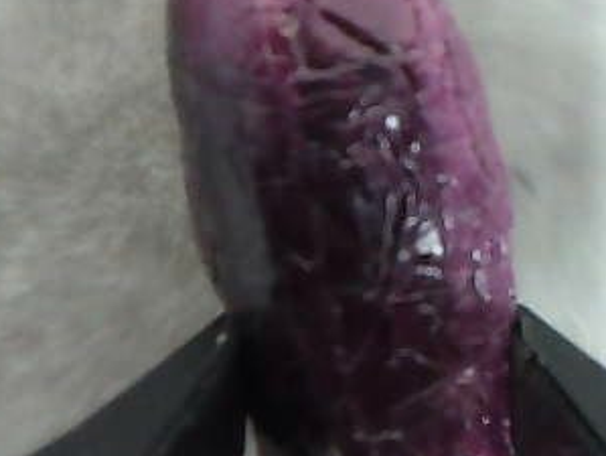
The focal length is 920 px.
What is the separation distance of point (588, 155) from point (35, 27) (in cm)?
10.6

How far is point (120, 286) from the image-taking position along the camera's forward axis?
0.160 metres

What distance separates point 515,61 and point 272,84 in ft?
0.265

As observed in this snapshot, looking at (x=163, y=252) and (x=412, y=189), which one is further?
(x=163, y=252)

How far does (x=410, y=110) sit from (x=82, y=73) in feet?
0.225

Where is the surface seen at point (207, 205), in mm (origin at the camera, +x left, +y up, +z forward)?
(12, 3, 121)

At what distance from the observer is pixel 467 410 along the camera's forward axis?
119 millimetres

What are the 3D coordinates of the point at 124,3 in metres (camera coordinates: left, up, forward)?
(0.031, 0.039, 0.159)

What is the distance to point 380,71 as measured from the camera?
11.1cm

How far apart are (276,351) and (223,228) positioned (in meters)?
0.017

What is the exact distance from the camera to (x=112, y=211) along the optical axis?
0.159m

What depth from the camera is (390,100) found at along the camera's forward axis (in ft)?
0.367

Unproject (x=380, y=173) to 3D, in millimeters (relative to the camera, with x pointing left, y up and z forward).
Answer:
(-9, 7, 112)

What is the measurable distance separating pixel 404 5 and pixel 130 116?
64 millimetres

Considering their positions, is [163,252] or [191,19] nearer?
[191,19]

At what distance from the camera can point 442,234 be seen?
0.115 meters

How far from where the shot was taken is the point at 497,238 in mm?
127

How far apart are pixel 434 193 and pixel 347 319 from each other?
0.063ft

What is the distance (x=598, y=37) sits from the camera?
0.180 m

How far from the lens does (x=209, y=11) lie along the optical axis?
4.43 inches
